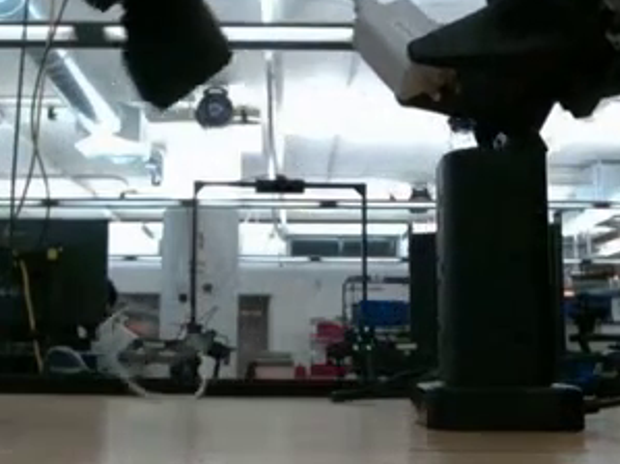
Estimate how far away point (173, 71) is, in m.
0.39
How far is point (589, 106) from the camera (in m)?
0.37
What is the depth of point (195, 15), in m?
0.39
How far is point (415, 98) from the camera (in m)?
0.36
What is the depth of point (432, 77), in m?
0.36
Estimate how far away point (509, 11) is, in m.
0.34
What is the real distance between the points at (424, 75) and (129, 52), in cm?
17.1
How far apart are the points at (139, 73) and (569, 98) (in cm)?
24.2
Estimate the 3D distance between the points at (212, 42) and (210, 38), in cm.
0.2
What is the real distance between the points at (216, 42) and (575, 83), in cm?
20.1
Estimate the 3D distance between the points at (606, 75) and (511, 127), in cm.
5.2
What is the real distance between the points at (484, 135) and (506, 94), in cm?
8.4
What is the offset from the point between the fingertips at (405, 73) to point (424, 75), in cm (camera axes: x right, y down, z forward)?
1.2, -0.2, 1.1
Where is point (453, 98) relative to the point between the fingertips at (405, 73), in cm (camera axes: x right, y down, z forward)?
2.6, 1.1, 0.6
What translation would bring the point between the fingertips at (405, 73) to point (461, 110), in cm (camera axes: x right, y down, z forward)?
3.2, 1.6, 1.2
